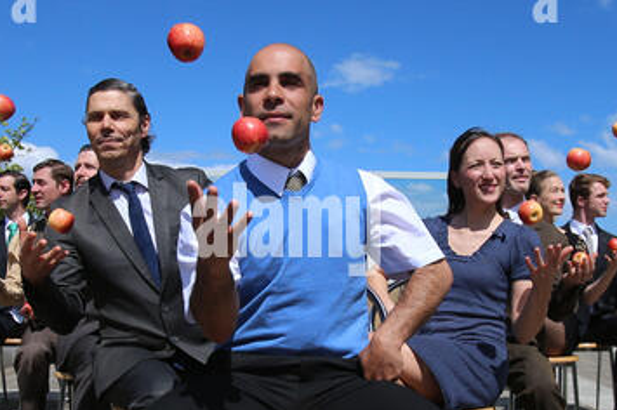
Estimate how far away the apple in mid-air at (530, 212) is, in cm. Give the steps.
Edges: (518, 211), (543, 211)
Actual size ≈ 13.8 cm
Apparent size = 543 − 518 = 25 px
Focal length ≈ 680 px
Depth = focal length × actual size / apparent size = 680 × 13.8 / 25 = 375.4 cm
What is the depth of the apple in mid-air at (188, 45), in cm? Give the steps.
Edges: (186, 22), (186, 63)
Actual size ≈ 15.8 cm
Apparent size = 63 − 22 = 41 px
Depth = focal length × actual size / apparent size = 680 × 15.8 / 41 = 262.0 cm
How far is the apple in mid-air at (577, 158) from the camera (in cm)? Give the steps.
Edges: (565, 159), (591, 159)
Actual size ≈ 16.9 cm
Apparent size = 591 − 565 = 26 px
Depth = focal length × actual size / apparent size = 680 × 16.9 / 26 = 442.0 cm
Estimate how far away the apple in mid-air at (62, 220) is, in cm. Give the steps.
Edges: (48, 215), (72, 226)
Actual size ≈ 11.6 cm
Apparent size = √((72 − 48)² + (226 − 215)²) = 26 px
Depth = focal length × actual size / apparent size = 680 × 11.6 / 26 = 303.4 cm
